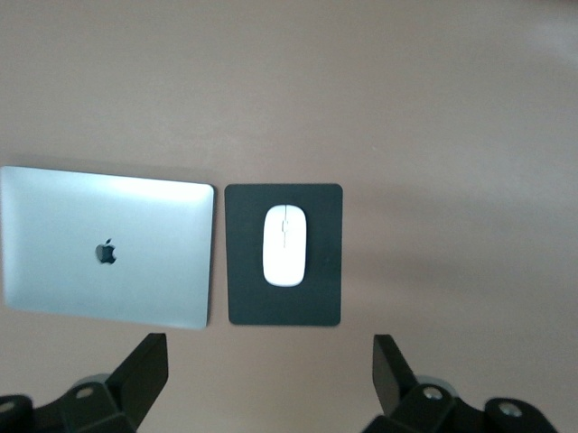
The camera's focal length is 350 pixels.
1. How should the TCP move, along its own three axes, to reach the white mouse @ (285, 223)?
Right by 0.1 inches / up by 1.2 inches / forward by 12.4 inches.
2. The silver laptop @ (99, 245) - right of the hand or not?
Nope.
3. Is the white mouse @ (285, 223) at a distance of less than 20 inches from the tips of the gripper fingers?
Yep.
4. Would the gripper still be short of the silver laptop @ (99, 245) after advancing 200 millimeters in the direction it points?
Yep.
